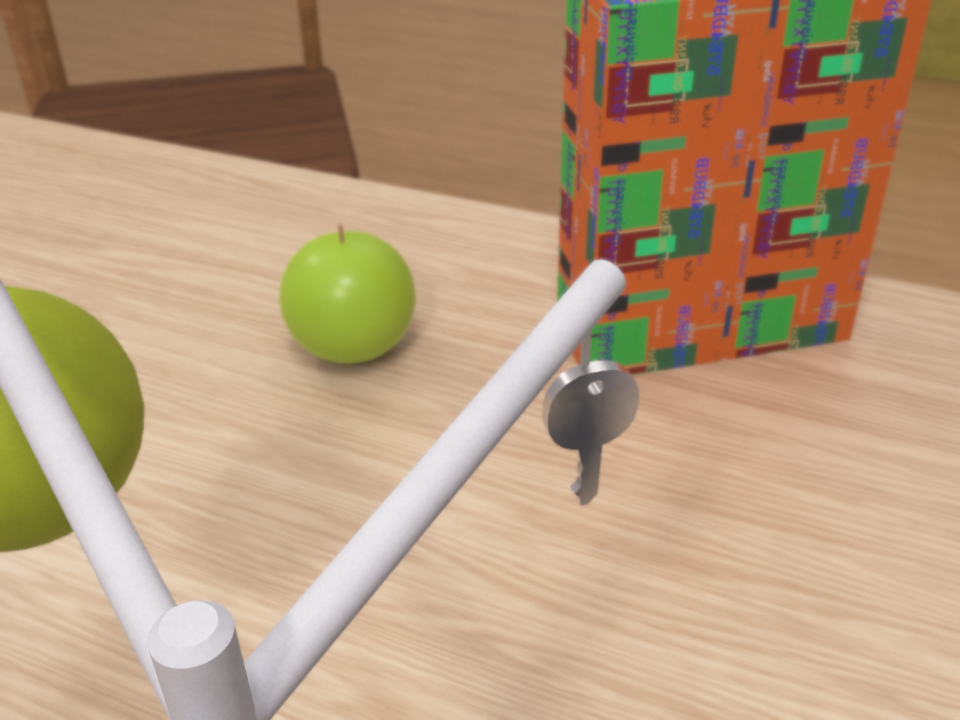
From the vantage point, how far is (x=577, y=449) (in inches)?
9.46

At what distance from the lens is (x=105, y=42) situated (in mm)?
3088

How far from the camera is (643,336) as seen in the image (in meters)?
0.542

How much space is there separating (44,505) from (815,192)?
40.3cm

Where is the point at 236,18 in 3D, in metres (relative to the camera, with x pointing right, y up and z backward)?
(-0.773, 1.085, -3.252)

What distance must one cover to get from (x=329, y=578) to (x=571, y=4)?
375 mm

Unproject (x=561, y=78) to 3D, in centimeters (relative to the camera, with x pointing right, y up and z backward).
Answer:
(22.2, 76.6, -278.5)

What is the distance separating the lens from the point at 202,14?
10.797ft

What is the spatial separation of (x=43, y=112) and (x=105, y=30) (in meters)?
1.918

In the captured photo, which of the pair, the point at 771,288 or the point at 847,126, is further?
the point at 771,288

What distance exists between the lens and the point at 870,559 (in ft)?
1.464

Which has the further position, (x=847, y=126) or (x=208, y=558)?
(x=847, y=126)

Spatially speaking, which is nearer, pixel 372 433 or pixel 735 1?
pixel 735 1

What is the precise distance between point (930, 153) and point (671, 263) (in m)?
2.117

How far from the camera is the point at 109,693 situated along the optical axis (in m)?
0.397

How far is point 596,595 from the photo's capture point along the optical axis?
43.3cm

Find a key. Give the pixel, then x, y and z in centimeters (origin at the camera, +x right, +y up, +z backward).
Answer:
(589, 416), at (2.5, -1.3, -23.5)

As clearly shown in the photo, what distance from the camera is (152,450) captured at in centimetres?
51.3
